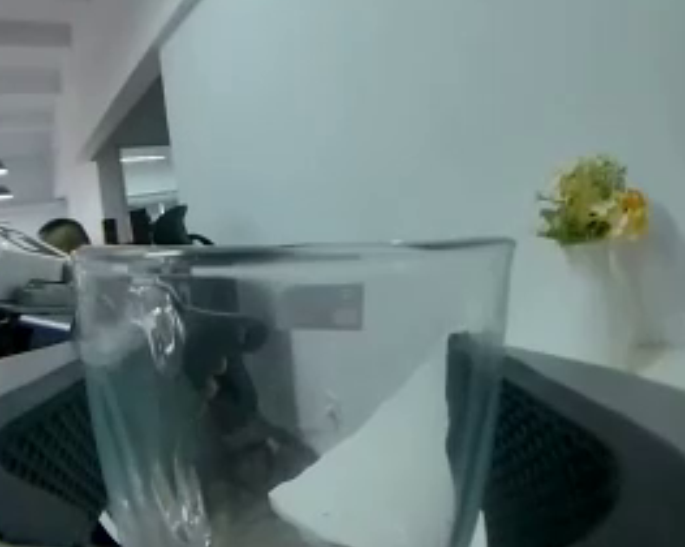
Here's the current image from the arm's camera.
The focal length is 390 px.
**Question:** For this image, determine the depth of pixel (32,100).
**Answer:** About 389.3 centimetres

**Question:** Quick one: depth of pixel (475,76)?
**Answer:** About 72.9 centimetres

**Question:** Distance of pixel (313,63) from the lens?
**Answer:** About 102.8 centimetres

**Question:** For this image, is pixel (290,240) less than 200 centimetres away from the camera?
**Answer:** Yes

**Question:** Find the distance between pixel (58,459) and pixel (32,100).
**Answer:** About 593.7 centimetres

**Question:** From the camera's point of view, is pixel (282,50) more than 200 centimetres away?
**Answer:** No

